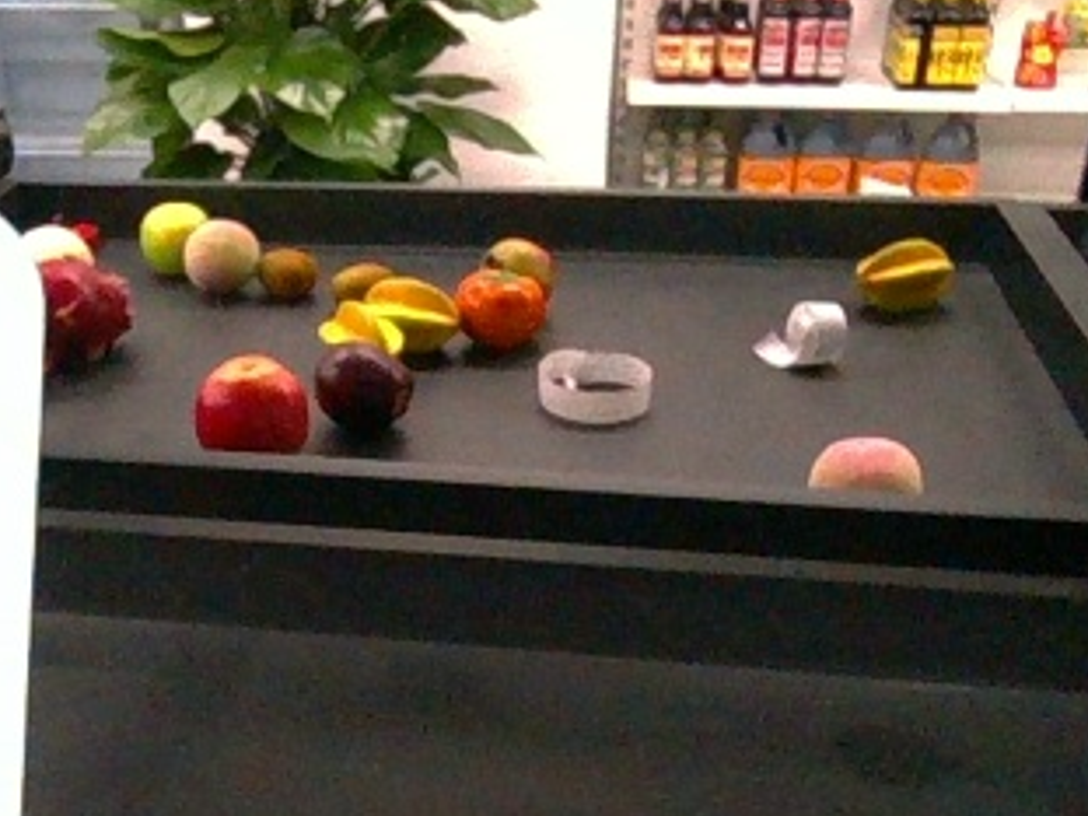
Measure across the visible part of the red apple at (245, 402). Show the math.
True size ≈ 8.5 cm
Opposite edges: (197, 402), (306, 402)
Size in the image = 306 - 197 = 109 px
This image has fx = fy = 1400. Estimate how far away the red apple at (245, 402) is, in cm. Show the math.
Depth = focal length * true size / size in the image = 1400 * 8.5 / 109 = 109.2 cm
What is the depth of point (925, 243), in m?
1.360
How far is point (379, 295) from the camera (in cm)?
129.8
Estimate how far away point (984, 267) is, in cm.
145.3
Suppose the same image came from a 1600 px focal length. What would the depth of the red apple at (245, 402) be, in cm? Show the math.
Depth = focal length * true size / size in the image = 1600 * 8.5 / 109 = 124.8 cm
